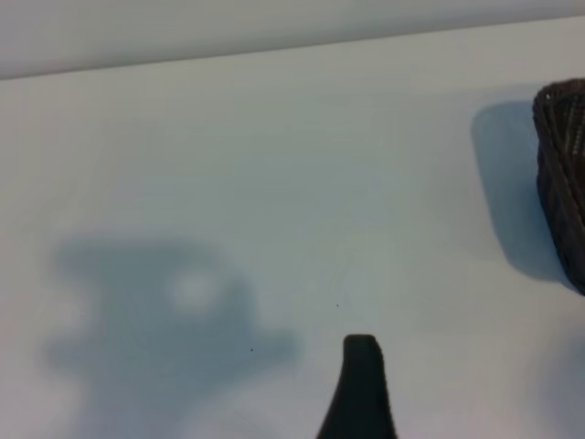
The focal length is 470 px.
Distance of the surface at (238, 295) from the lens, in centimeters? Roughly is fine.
45 cm
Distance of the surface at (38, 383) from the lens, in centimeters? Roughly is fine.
42 cm
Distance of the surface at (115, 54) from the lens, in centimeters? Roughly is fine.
61 cm
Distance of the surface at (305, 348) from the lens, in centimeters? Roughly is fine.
43 cm
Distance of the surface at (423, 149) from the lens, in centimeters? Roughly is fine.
52 cm
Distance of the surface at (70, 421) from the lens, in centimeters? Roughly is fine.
41 cm
